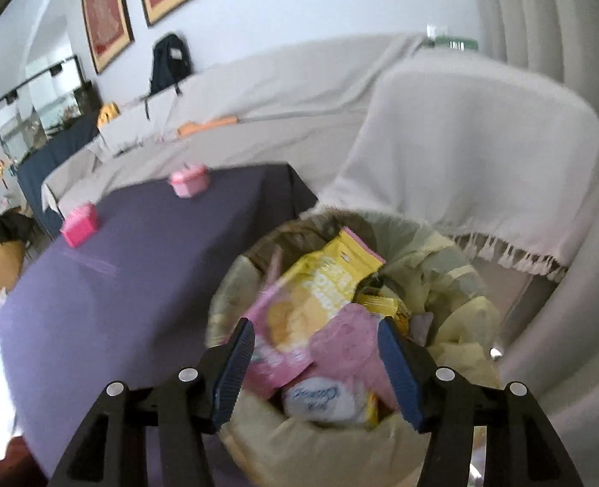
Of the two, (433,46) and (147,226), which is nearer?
(147,226)

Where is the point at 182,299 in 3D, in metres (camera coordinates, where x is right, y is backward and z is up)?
(-0.110, -0.225, -0.050)

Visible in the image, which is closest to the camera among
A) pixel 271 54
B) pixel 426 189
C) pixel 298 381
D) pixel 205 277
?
pixel 298 381

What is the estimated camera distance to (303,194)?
41.0 cm

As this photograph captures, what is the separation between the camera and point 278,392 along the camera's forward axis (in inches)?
6.83

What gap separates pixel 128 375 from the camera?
16.1 centimetres

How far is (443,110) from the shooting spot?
8.74 inches

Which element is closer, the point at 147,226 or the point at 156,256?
the point at 156,256

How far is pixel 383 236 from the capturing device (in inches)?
10.18

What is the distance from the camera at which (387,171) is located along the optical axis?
0.296 m

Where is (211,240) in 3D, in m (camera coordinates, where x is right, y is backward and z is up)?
(-0.097, -0.282, 0.004)

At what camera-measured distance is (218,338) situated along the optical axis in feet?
0.596

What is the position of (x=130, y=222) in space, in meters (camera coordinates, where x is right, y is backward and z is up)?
(-0.297, -0.393, 0.040)

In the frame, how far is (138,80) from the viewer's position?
53.81 inches

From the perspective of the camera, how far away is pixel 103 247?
0.346m

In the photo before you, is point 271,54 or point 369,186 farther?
point 271,54

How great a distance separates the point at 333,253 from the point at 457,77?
0.223m

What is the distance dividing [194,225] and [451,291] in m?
0.298

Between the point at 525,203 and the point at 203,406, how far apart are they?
353 mm

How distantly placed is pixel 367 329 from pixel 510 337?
0.416 metres

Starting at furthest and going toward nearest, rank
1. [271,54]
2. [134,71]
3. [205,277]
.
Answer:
[134,71] > [271,54] > [205,277]

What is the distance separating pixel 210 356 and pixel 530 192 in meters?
0.343

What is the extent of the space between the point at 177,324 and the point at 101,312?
0.108 meters
